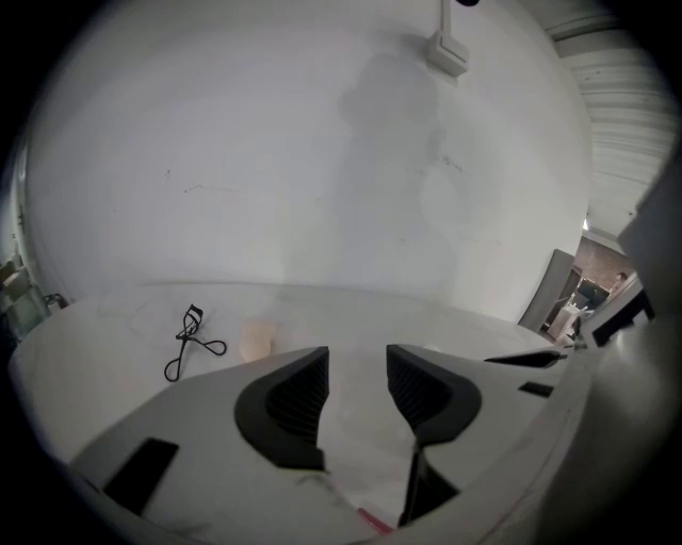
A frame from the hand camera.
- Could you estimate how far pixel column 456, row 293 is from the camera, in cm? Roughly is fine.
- 39 cm
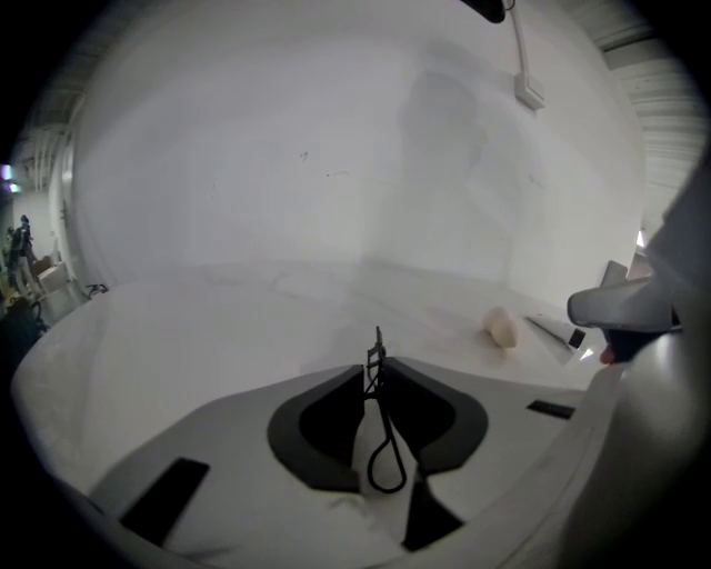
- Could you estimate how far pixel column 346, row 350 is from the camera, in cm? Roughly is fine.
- 14 cm
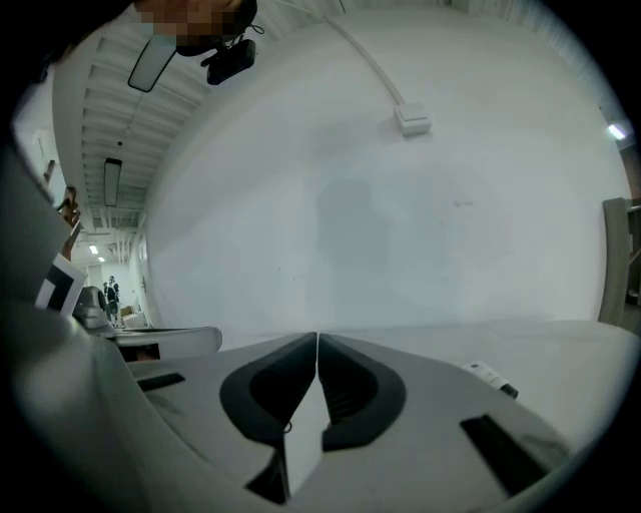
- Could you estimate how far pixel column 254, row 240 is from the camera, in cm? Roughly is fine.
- 54 cm
